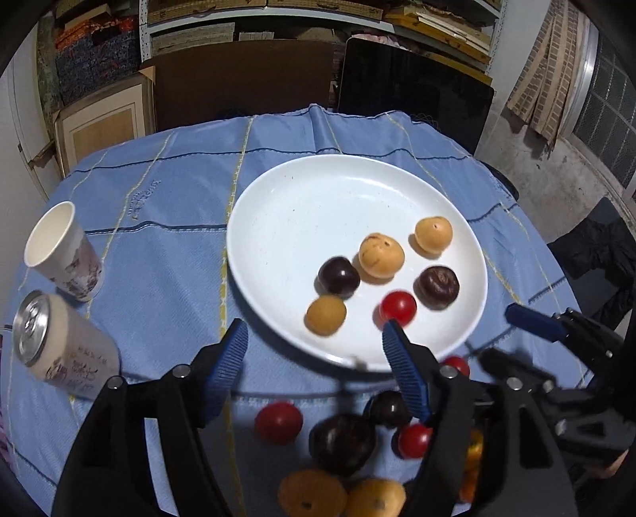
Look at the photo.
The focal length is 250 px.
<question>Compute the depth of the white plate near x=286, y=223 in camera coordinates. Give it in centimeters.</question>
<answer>About 24.8cm.</answer>
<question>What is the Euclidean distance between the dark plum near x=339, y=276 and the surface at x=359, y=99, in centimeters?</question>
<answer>About 112.4cm.</answer>
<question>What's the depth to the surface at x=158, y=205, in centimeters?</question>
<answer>About 25.1cm.</answer>
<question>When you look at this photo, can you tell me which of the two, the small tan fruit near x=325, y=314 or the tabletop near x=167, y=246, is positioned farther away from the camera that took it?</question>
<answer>The tabletop.</answer>
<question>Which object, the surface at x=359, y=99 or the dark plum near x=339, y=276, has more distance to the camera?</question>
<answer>The surface at x=359, y=99.</answer>
